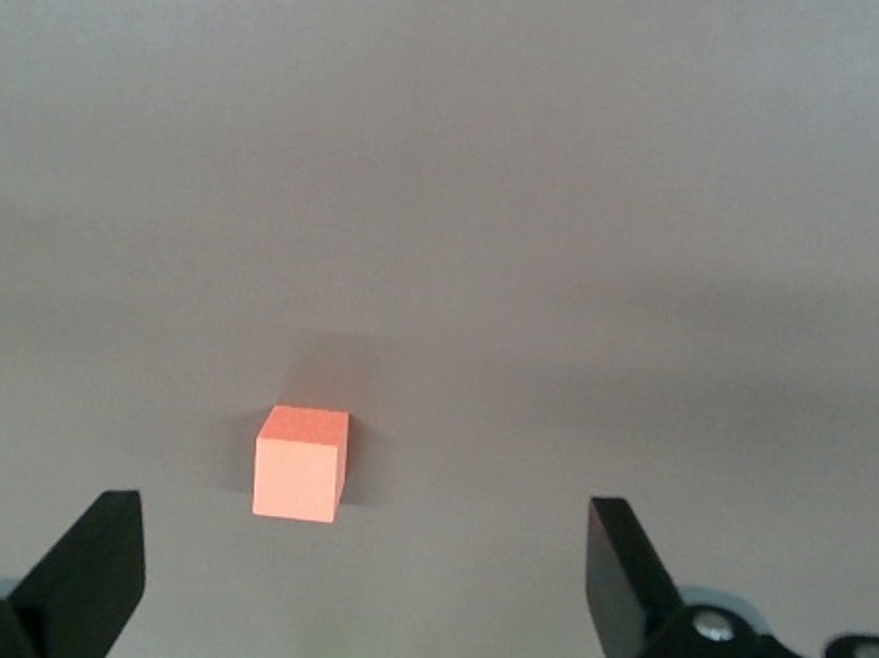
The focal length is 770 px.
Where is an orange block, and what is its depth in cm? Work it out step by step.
Location: (302, 446)
Endpoints: (294, 519), (305, 409)
Size in pixels = sqrt((305 - 294)**2 + (519 - 409)**2) = 111 px
True size ~ 8.1 cm
Depth = focal length * true size / size in pixels = 770 * 8.1 / 111 = 56.2 cm
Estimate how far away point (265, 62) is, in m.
0.55
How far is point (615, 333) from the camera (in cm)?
58.3
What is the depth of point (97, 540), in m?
0.13
